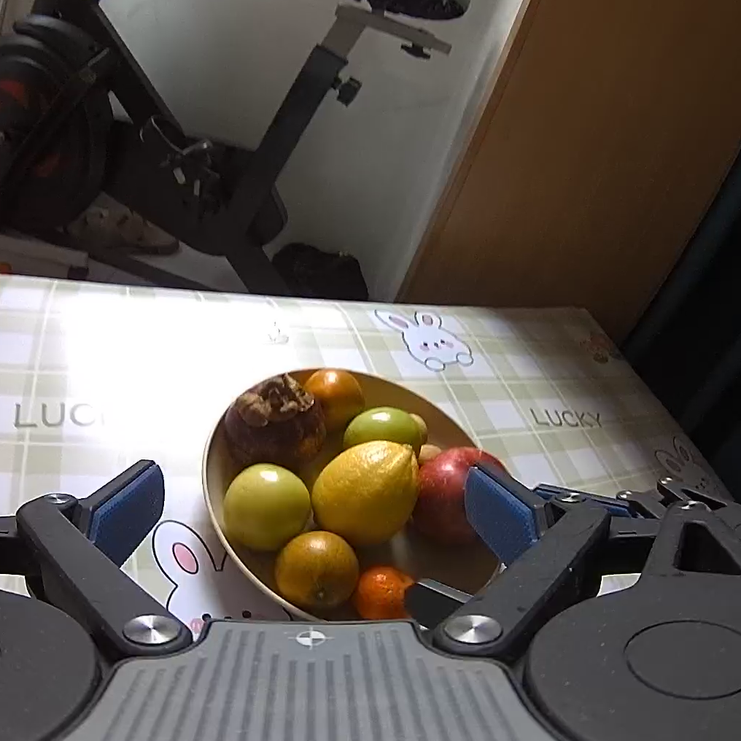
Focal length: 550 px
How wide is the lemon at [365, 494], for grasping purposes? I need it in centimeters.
approx. 5.7 centimeters
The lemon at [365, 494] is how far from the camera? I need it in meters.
approx. 0.277 meters
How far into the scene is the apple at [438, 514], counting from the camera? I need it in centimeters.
approx. 29.3 centimeters
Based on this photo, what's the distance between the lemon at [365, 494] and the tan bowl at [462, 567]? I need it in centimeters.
approx. 9.3 centimeters
